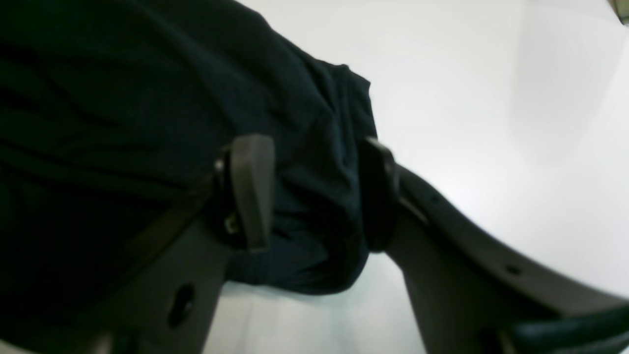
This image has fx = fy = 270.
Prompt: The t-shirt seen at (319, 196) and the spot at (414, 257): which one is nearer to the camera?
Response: The spot at (414, 257).

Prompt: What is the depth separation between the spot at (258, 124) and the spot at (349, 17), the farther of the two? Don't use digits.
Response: Six centimetres.

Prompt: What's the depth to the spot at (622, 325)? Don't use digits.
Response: Four centimetres.

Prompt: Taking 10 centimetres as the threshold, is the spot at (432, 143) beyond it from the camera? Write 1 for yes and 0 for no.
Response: 1

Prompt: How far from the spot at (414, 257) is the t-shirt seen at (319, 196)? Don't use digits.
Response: Eight centimetres.

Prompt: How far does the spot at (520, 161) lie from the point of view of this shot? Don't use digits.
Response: Twenty-two centimetres.

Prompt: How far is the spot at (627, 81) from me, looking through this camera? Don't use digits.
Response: Twenty-six centimetres.

